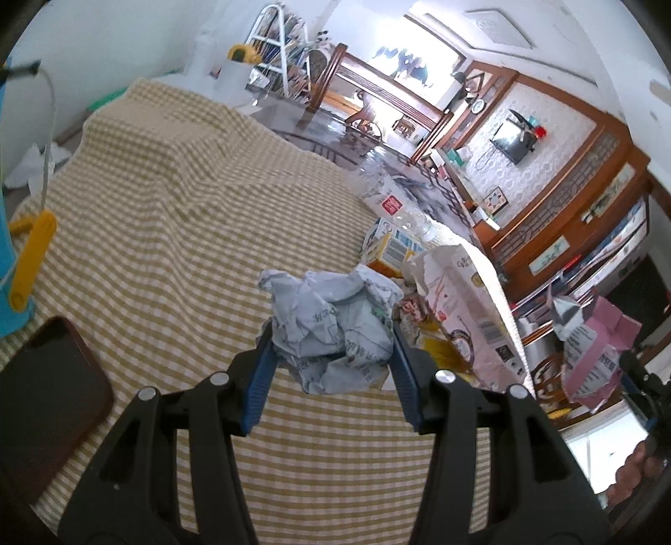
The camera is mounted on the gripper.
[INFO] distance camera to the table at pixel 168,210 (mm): 204
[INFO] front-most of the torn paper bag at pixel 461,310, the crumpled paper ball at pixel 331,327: crumpled paper ball
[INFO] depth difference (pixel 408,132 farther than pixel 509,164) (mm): 1912
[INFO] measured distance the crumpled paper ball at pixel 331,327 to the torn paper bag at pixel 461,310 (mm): 161
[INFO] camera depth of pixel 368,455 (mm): 168
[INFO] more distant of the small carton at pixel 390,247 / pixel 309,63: pixel 309,63
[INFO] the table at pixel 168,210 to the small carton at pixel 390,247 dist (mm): 220
